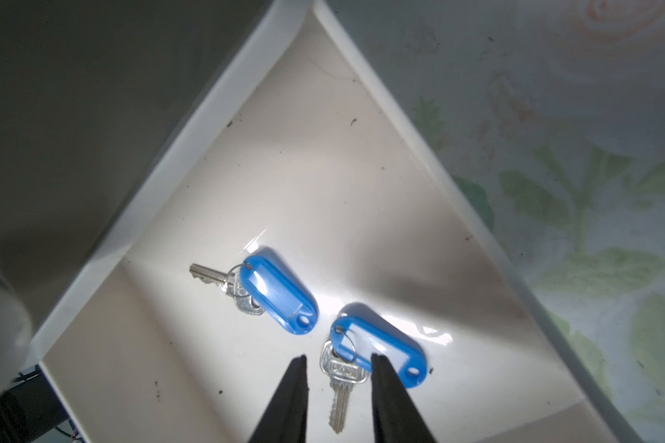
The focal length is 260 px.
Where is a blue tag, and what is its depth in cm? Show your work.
Position in the image: (270, 282)
Endpoints: (245, 259), (313, 326)
Span in the image = √((313 − 245)² + (326 − 259)²) = 95 px
Actual span ≈ 4.9 cm
Depth = focal length × actual span ÷ span in the image = 260 × 4.9 ÷ 95 = 13.4 cm
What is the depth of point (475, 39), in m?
0.17
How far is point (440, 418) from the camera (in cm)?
12.8
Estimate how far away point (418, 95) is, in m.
0.18
